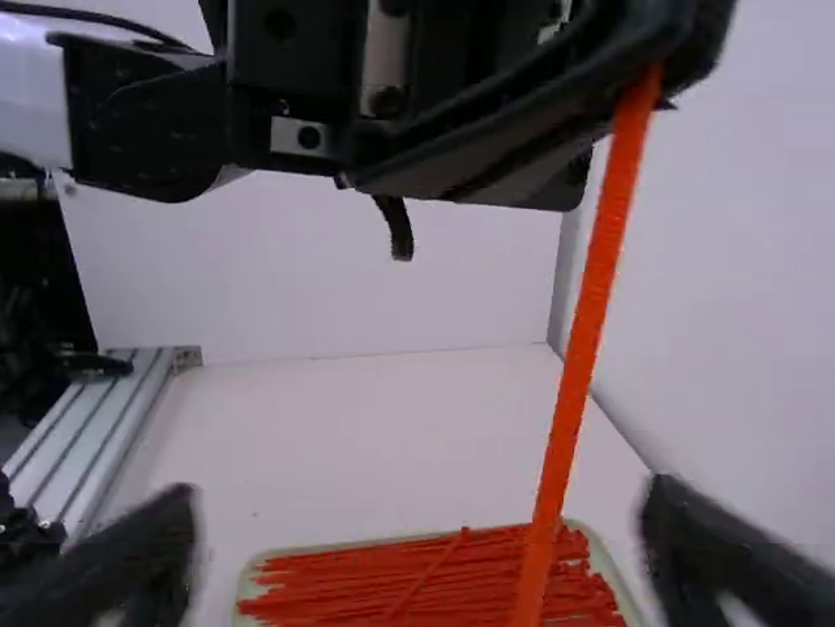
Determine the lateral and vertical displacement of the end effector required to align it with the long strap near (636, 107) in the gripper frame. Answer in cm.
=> 3.0 cm right; 6.8 cm up
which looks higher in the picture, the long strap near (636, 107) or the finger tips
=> the long strap near (636, 107)
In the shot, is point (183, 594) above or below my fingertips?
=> below
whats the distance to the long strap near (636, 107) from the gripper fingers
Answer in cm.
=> 7.5 cm
